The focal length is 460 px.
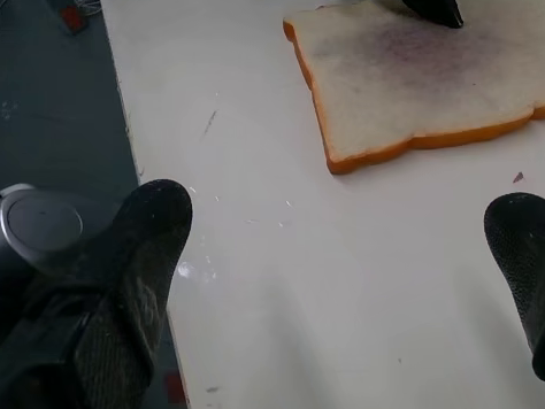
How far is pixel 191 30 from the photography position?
0.921 ft

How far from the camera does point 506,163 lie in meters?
0.20

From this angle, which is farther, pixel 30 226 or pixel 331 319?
pixel 30 226

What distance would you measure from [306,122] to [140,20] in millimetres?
146

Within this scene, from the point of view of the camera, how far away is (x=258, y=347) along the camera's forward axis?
181 millimetres

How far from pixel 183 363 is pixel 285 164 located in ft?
0.33

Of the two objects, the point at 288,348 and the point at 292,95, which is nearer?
the point at 288,348

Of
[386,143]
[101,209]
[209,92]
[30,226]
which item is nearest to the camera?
[386,143]

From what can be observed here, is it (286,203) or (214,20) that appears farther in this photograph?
(214,20)

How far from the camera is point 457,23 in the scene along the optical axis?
23.1cm

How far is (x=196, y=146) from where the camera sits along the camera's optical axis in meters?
0.24

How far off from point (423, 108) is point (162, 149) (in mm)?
134

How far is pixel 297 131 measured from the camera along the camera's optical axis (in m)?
0.23

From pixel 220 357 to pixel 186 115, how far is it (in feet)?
0.43

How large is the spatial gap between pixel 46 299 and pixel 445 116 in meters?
0.19

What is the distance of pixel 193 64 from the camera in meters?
0.27

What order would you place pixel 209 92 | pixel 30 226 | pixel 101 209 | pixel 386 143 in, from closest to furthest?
pixel 386 143
pixel 209 92
pixel 30 226
pixel 101 209

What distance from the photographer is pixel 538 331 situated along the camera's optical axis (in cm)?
8.0

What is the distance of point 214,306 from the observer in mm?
192

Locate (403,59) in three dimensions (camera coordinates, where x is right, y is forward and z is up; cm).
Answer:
(6.8, 22.7, 7.5)

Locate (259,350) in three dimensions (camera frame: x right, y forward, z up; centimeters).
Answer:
(-0.5, 18.0, -5.8)

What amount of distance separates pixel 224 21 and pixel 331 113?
0.11 m

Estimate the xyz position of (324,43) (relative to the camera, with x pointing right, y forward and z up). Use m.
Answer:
(0.029, 0.243, 0.089)
